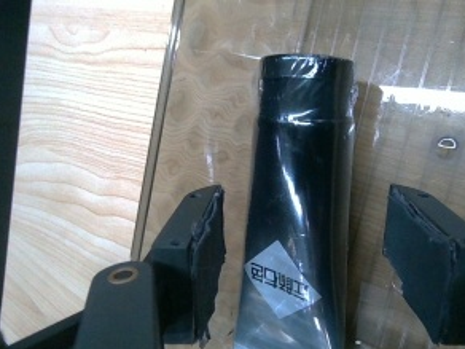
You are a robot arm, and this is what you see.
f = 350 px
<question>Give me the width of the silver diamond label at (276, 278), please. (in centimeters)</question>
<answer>2.8 centimeters.</answer>
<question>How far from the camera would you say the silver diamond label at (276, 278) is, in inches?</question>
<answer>5.7 inches.</answer>
